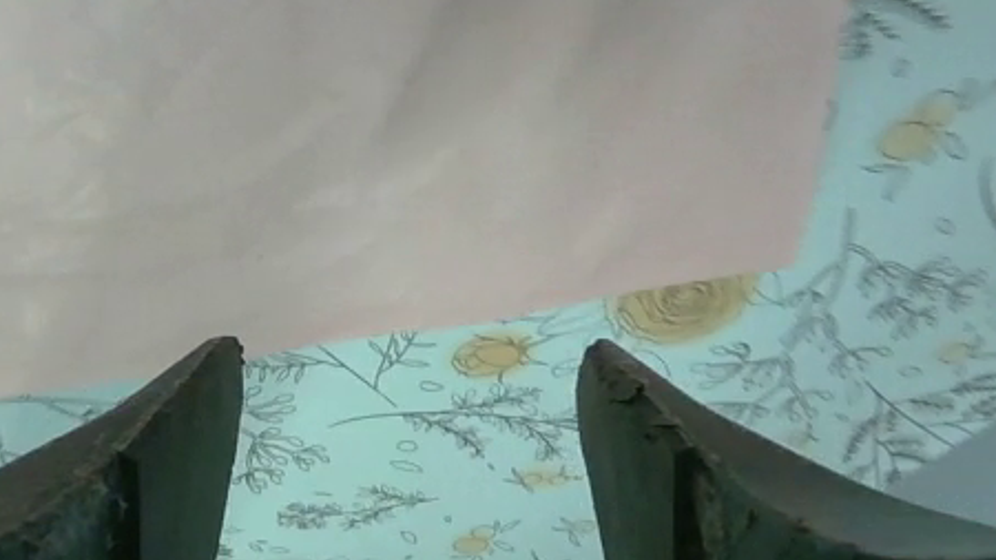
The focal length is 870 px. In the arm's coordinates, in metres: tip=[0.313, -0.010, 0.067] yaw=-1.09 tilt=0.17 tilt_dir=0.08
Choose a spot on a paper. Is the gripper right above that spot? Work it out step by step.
Paper: at (140, 43)
Where the gripper would land: (388, 154)
Error right in the image ≈ -0.049 m
Error up in the image ≈ 0.030 m
Image right, in the arm's axes = (cos(yaw), sin(yaw)) = (cos(-1.09), sin(-1.09)) = (0.462, -0.887)
Image up, in the arm's axes = (-sin(yaw), cos(yaw)) = (0.887, 0.462)
Move = error right · image right + error up · image up = -0.049 · (0.462, -0.887) + 0.030 · (0.887, 0.462) = (0.004, 0.057) m
Target = tip + move = (0.313, -0.010) + (0.004, 0.057) = (0.317, 0.047) m
Length of the move = √(0.004² + 0.057²) = 0.057 m
Lined up (within 0.02 m)? 0.057 ≥ 0.02, so no
